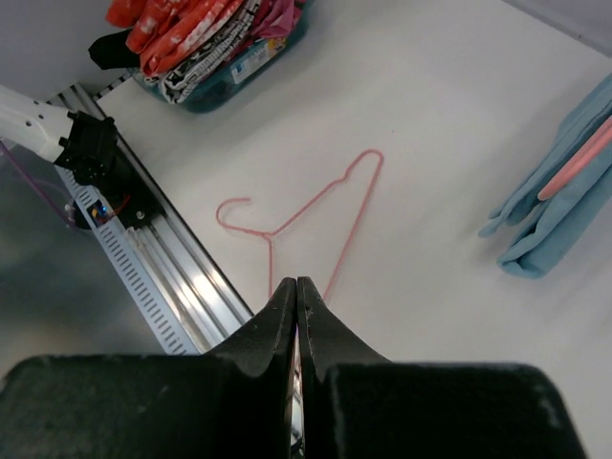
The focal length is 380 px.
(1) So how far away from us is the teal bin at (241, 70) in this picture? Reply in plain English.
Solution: Relative to the camera, the teal bin at (241, 70) sits at a depth of 65.6 centimetres.
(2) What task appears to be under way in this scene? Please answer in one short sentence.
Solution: A robot appears to be handling clothing and hangers on a white table.
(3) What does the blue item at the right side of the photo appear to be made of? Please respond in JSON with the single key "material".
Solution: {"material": "fabric"}
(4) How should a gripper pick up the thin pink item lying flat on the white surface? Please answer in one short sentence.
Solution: It should close gently on one of the thin bars and lift slowly so that the item does not bend or slip.
